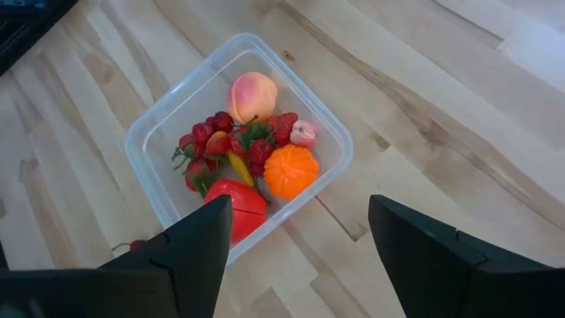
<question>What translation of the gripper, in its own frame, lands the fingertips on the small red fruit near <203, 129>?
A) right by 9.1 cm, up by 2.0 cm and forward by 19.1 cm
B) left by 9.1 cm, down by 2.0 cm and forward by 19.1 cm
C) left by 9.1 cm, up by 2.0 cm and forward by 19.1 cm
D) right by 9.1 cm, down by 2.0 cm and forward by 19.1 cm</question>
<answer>B) left by 9.1 cm, down by 2.0 cm and forward by 19.1 cm</answer>
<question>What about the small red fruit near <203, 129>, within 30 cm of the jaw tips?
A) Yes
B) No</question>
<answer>A) Yes</answer>
